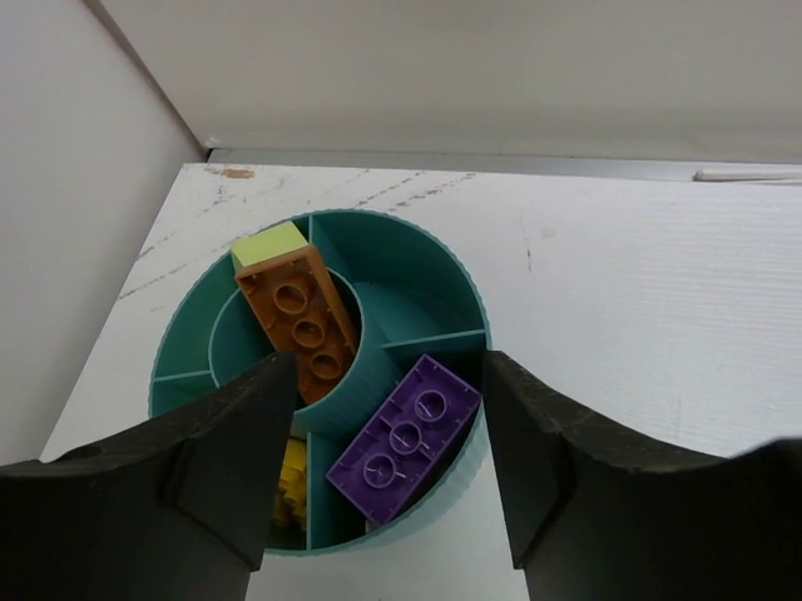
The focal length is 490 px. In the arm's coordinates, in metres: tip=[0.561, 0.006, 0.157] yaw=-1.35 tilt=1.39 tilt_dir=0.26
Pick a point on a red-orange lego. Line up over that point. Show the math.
Red-orange lego: pixel (288, 288)
Going straight down, the gripper lands at: (415, 411)
Error right in the image ≈ -0.041 m
Error up in the image ≈ 0.038 m
Image right, in the arm's axes = (cos(yaw), sin(yaw)) = (cos(-1.35), sin(-1.35)) = (0.219, -0.976)
Image up, in the arm's axes = (-sin(yaw), cos(yaw)) = (0.976, 0.219)
Move = error right × image right + error up × image up = -0.041 × (0.219, -0.976) + 0.038 × (0.976, 0.219) = (0.028, 0.048) m
New position = tip + move = (0.561, 0.006) + (0.028, 0.048) = (0.589, 0.054) m
Distance to move = √(0.028² + 0.048²) = 0.056 m
Lined up already (within 0.02 m)? 0.056 ≥ 0.02, so no
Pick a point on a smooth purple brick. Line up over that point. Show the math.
Smooth purple brick: pixel (407, 435)
Going straight down, the gripper lands at: (415, 411)
Error right in the image ≈ -0.004 m
Error up in the image ≈ -0.008 m
Image right, in the arm's axes = (cos(yaw), sin(yaw)) = (cos(-1.35), sin(-1.35)) = (0.219, -0.976)
Image up, in the arm's axes = (-sin(yaw), cos(yaw)) = (0.976, 0.219)
Move = error right × image right + error up × image up = -0.004 × (0.219, -0.976) + (-0.008) × (0.976, 0.219) = (-0.009, 0.002) m
New position = tip + move = (0.561, 0.006) + (-0.009, 0.002) = (0.552, 0.008) m
Distance to move = √((-0.009)² + 0.002²) = 0.009 m
Lined up already (within 0.02 m)? 0.009 < 0.02, so yes
